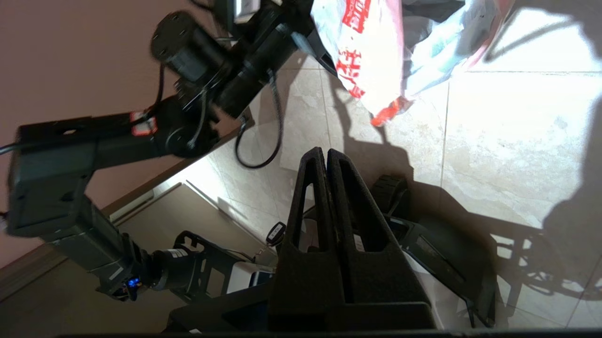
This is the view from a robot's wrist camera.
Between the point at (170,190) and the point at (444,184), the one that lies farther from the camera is the point at (170,190).
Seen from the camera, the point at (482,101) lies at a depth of 574 mm.
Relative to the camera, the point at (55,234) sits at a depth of 416 mm.
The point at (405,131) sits 706 mm from the camera.
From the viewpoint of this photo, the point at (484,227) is 711 mm away.
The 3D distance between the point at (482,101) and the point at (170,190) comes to 1476 mm.
